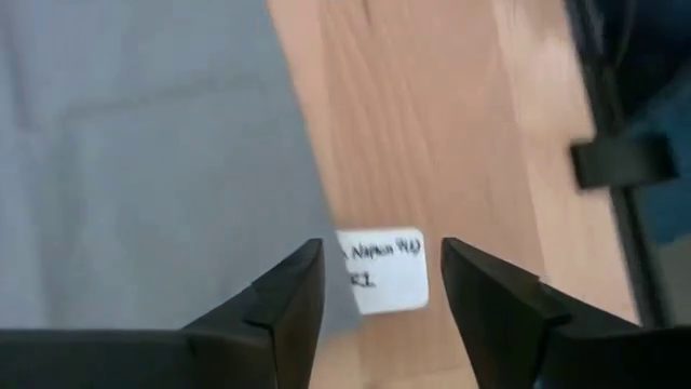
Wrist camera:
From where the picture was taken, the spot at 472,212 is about 166 mm away.
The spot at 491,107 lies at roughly 177 mm from the camera.
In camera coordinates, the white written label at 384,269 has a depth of 154 mm.
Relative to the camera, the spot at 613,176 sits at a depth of 175 mm.
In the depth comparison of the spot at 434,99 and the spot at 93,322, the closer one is the spot at 93,322.
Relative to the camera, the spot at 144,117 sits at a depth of 148 mm.
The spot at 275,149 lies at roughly 155 mm from the camera.
